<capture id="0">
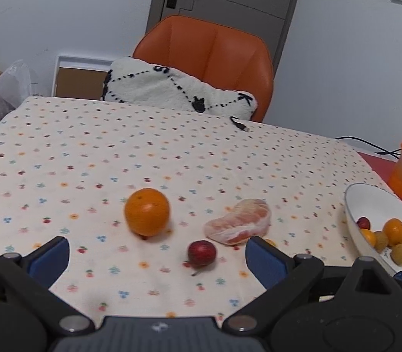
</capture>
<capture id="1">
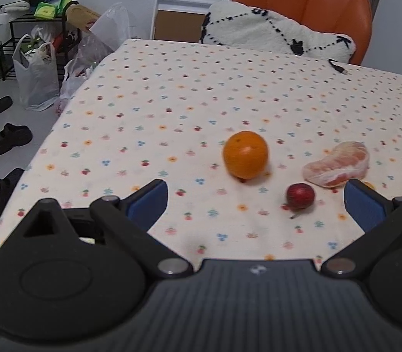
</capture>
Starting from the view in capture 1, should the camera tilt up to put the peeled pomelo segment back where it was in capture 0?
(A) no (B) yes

B

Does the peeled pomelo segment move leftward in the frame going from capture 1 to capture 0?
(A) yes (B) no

A

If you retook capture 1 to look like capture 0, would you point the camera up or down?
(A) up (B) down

A

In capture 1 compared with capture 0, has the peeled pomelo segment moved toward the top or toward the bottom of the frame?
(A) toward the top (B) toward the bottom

A

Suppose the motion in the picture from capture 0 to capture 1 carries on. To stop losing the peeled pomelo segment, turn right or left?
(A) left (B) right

B

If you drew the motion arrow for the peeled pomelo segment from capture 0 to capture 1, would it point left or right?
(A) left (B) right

B

